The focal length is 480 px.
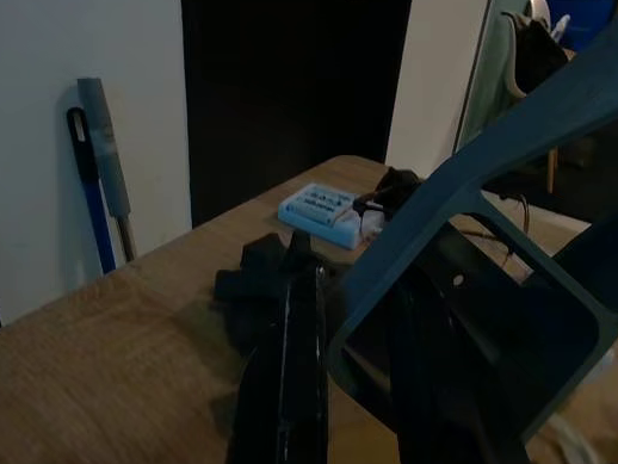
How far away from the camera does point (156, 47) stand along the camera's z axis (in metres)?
0.72

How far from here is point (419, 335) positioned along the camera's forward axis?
0.08 meters

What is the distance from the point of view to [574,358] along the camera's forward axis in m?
0.10

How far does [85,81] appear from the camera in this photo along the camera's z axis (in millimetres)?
628

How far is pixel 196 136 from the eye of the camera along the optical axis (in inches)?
33.24

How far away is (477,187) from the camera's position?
0.287ft

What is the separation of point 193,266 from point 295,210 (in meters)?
0.11

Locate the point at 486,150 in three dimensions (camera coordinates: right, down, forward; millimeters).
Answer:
(33, -15, 90)

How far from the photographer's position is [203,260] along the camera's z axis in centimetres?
38.6

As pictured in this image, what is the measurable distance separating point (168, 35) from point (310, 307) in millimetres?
739

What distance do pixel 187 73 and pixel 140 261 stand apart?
0.49 meters

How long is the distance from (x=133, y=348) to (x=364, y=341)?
0.23 m

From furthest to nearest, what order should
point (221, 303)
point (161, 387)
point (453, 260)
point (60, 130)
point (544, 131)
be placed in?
point (60, 130) → point (221, 303) → point (161, 387) → point (453, 260) → point (544, 131)

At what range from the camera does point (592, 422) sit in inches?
10.79

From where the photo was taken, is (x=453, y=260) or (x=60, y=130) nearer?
(x=453, y=260)

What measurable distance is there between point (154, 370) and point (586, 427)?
0.799 feet

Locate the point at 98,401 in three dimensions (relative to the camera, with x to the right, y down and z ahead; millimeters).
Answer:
(-112, 90, 266)

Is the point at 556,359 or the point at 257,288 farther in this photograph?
the point at 257,288

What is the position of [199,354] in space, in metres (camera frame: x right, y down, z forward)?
(-0.066, 0.074, 0.300)

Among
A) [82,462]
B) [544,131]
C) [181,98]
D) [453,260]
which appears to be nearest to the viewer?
[544,131]

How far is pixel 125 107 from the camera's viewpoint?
0.71m

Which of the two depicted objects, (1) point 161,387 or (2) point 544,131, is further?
(1) point 161,387

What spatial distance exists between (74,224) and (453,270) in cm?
69.9
